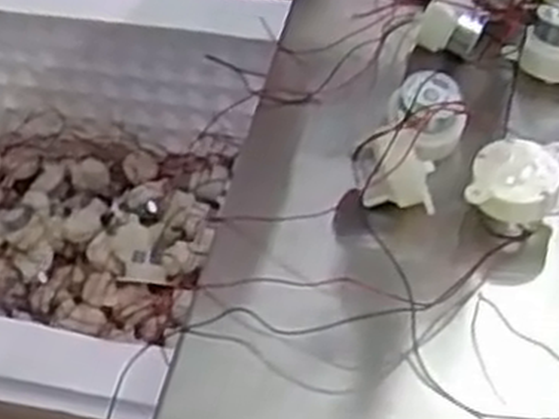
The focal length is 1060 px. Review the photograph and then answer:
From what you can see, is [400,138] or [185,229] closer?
[400,138]

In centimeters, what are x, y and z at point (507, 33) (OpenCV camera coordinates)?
(10.3, -7.9, 47.6)

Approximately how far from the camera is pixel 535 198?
390 mm

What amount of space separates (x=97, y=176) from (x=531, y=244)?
1.806 ft

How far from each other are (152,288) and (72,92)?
19.1 cm

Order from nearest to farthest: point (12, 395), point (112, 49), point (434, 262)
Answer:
point (434, 262) < point (12, 395) < point (112, 49)

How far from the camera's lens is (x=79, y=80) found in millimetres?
873

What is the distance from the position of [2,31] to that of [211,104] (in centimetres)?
17.7

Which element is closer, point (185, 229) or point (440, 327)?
point (440, 327)

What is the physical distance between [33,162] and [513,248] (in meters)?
0.596

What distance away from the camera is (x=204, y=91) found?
86.3 centimetres

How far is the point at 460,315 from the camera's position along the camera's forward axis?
38.2 centimetres

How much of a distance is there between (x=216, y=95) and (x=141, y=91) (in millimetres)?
62

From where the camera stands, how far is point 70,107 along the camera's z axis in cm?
90.1

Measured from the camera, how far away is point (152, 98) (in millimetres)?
874

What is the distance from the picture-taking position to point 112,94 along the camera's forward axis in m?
0.877

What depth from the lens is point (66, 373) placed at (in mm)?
588

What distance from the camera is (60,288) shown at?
0.833 meters

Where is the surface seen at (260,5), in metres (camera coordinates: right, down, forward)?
(-0.014, -0.151, 0.777)

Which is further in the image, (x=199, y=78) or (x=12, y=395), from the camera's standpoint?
(x=199, y=78)

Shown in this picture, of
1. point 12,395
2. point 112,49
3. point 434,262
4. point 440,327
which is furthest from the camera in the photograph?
point 112,49

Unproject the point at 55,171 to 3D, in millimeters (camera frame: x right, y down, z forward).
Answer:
(-190, -32, 901)

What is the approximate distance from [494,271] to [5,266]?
51.3 cm
